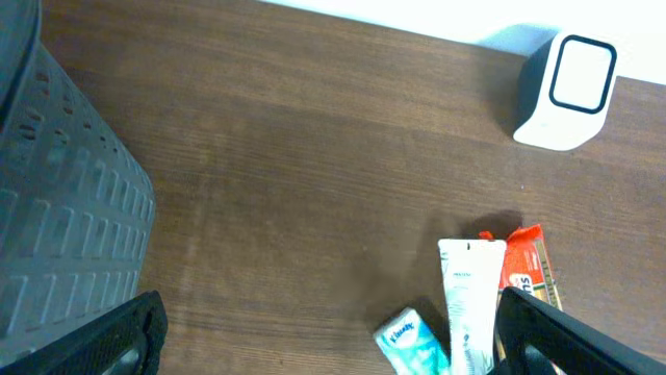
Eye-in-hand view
The white tube at <472, 256> - right of the hand or not?
[a] No
[b] Yes
Answer:
b
For the next grasp on the grey basket at <77, 194>, shift left or shift right?
[a] right
[b] left
Answer:
b
Estimate how much forward motion is left before the fingertips draw level with the grey basket at <77, 194>.
[a] 114 millimeters
[b] 61 millimeters
[c] 33 millimeters
[d] 212 millimeters
Answer:
a
